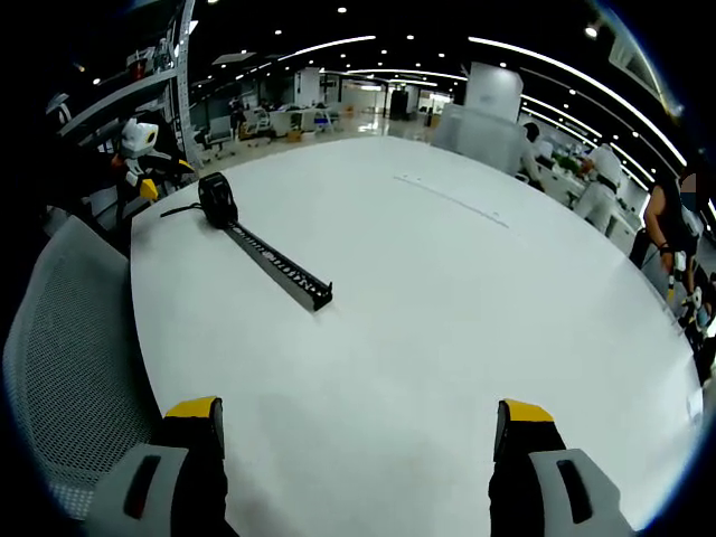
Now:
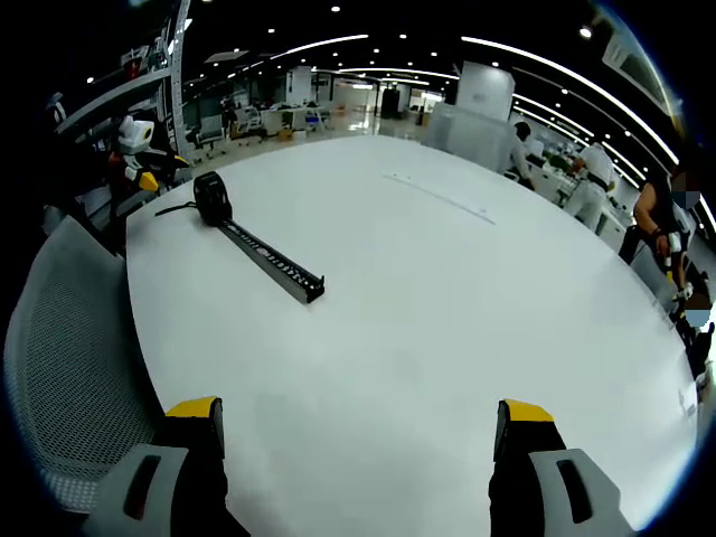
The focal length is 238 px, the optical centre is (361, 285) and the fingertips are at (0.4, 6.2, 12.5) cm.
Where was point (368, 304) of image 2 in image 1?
[378, 311]
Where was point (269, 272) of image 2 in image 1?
[274, 277]
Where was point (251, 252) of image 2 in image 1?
[256, 255]
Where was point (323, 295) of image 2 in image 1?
[331, 302]
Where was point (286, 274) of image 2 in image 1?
[292, 280]
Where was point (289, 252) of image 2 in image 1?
[295, 256]
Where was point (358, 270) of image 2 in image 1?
[367, 275]
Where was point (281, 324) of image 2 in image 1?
[286, 330]
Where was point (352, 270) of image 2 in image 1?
[362, 275]
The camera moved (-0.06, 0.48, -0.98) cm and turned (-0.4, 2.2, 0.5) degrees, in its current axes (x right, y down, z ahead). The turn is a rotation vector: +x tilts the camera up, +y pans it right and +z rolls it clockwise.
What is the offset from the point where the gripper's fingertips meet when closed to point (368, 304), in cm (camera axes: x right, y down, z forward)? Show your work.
Match in image 1: (378, 311)
Lens distortion: small
Corrected for the turn = (378, 311) rotated by (0.4, -2.2, -0.5) degrees = (369, 309)
Disparity in y = 309 - 304 = 5 px, too small to triangulate
Depth by eye ≈ 25.0 cm
Right of the camera = (x - centre x) * depth / focal length = (368 - 361) * 25.0 / 238 = 0.7 cm
Down from the camera = (y - centre y) * depth / focal length = (304 - 285) * 25.0 / 238 = 2.0 cm
From the fingertips = (right, down, depth) - fingertips = (0.7, 2.0, 25.0) - (0.4, 6.2, 12.5) = (0.3, -4.2, 12.5) cm
Would closing now pinch that exact spot? no
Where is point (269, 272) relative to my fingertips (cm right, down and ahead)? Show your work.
Match in image 1: (274, 277)
Lens distortion: small
Corrected for the turn = (274, 277) rotated by (0.4, -2.2, -0.5) degrees = (263, 276)
Disparity in x = 263 - 269 = -6 px, too small to triangulate
Depth by eye ≈ 26.8 cm
Right of the camera ≈ -11.0 cm
Down from the camera ≈ -1.6 cm
From the fingertips = (right, down, depth) - fingertips = (-11.0, -1.6, 26.8) - (0.4, 6.2, 12.5) = (-11.4, -7.8, 14.3) cm
Would closing now pinch that exact spot? no
